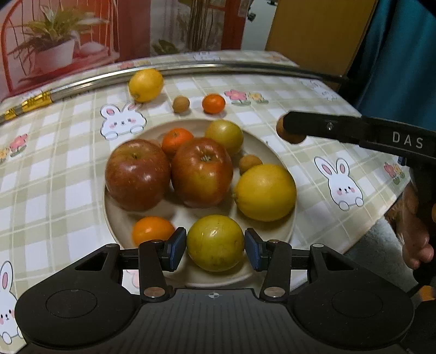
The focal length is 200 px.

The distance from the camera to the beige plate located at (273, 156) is 0.234 m.
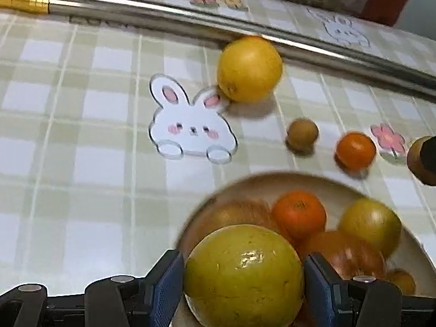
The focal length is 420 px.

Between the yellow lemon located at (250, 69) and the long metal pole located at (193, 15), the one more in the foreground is the yellow lemon.
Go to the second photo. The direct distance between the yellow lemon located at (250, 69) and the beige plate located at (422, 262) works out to 0.206 m.
